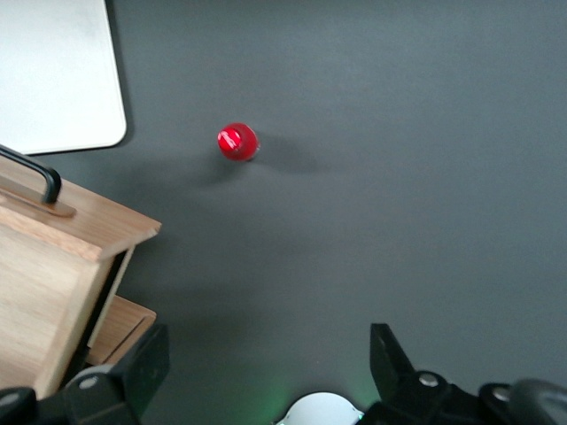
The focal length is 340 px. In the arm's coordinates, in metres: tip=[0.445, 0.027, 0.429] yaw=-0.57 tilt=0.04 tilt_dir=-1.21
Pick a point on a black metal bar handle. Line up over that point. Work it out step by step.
Black metal bar handle: at (51, 177)
Where the gripper would land: (274, 204)
Gap right in the picture ≈ -0.195 m
Gap up in the picture ≈ 0.066 m
Picture right, in the arm's axes = (cos(yaw), sin(yaw)) = (cos(-0.57), sin(-0.57)) = (0.842, -0.540)
Picture up, in the arm's axes = (-sin(yaw), cos(yaw)) = (0.540, 0.842)
Move = gap right * picture right + gap up * picture up = -0.195 * (0.842, -0.540) + 0.066 * (0.540, 0.842) = (-0.129, 0.161) m
Goal = tip + move = (0.445, 0.027) + (-0.129, 0.161) = (0.316, 0.188) m
Distance to move = sqrt((-0.129)^2 + 0.161^2) = 0.206 m
Lined up before moving (within 0.02 m)? 0.206 >= 0.02, so no
